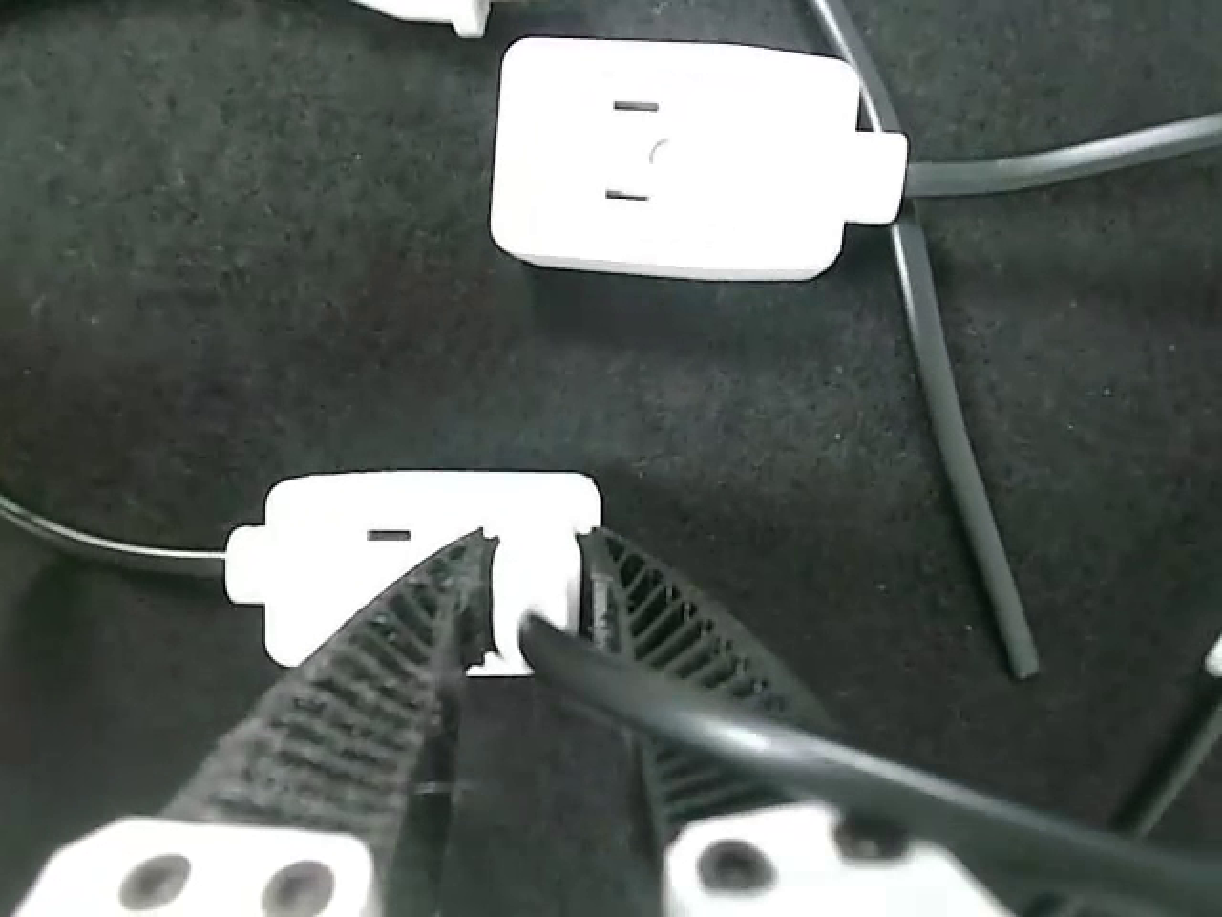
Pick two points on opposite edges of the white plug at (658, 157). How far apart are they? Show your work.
Physical span ≈ 5.6 cm
Edge pixels: (497, 147), (903, 174)
Span in pixels = √((903 - 497)² + (174 - 147)²) = 407 px
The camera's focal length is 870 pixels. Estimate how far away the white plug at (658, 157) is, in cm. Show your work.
Distance = focal length × physical span / span in pixels = 870 × 5.6 / 407 = 12.0 cm
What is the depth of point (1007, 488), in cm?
14.0
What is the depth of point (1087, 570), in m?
0.140
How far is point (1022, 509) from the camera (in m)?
0.140
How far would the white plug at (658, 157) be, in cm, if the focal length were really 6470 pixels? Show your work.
Distance = focal length × physical span / span in pixels = 6470 × 5.6 / 407 = 89.0 cm
